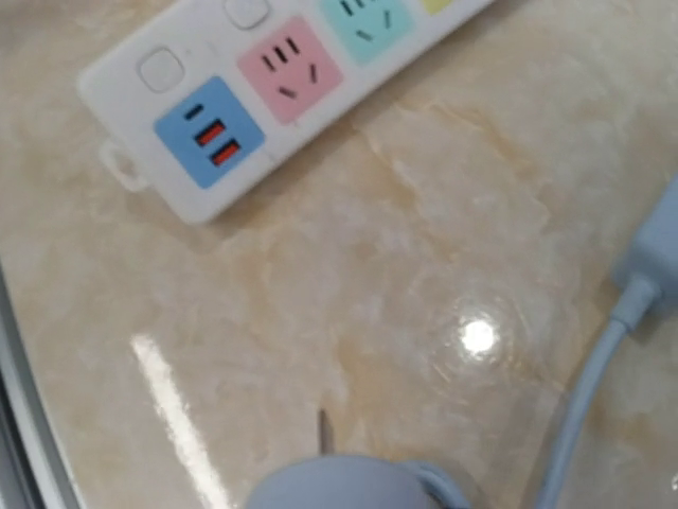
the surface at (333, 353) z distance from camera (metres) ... 0.212
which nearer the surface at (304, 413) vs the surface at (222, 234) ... surface at (304, 413)
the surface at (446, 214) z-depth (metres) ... 0.224
